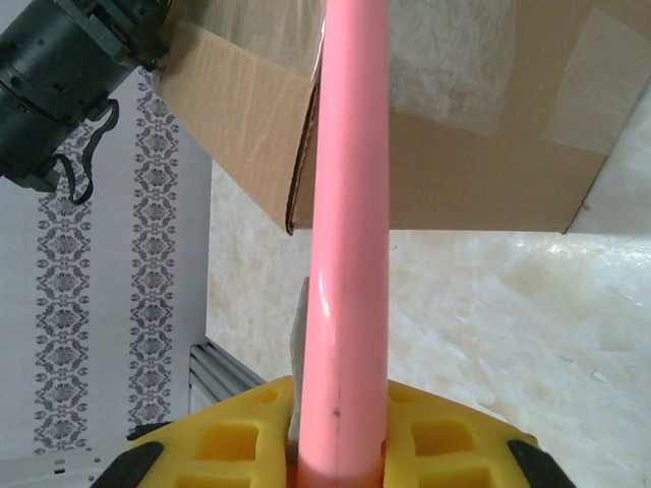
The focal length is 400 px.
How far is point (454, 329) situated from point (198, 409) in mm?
586

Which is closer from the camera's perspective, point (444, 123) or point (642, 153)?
point (444, 123)

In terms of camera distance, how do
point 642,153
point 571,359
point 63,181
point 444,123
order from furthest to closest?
point 63,181, point 571,359, point 642,153, point 444,123

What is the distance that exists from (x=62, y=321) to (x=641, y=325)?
0.720 metres

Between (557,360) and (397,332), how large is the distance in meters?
0.118

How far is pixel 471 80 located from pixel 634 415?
16.8cm

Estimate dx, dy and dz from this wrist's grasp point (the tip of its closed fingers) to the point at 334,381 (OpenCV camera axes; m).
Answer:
(0.001, -0.016, -0.035)

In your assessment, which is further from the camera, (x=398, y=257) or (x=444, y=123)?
(x=398, y=257)

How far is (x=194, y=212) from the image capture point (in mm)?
734

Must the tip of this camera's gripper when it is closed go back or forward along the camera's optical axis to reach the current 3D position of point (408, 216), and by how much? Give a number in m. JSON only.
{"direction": "forward", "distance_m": 0.050}

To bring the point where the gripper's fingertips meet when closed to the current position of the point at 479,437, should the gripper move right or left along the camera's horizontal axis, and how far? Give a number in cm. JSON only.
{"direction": "right", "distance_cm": 2.5}

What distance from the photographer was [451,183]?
143 millimetres

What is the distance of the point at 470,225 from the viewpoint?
0.539 feet

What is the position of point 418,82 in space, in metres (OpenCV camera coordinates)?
(0.027, -0.049, 0.117)

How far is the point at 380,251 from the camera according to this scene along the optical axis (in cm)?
6.2

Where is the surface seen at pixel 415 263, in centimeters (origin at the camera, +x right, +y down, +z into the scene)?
(6.5, 1.1, 28.9)

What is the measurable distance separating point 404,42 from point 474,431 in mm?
97

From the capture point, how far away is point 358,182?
6.1 cm

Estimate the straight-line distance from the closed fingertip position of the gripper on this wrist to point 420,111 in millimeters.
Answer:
87

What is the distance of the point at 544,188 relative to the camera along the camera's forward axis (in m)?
0.175

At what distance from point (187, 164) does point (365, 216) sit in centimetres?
72.4

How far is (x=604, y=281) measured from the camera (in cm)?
18.9

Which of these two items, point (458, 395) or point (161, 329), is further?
point (161, 329)

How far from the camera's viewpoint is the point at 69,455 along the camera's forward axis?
0.353 metres

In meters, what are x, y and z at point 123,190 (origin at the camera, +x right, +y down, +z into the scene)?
(-0.338, -0.097, 0.665)

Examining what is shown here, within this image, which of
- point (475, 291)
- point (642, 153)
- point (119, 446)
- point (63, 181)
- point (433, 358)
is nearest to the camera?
point (642, 153)

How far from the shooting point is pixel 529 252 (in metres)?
0.220
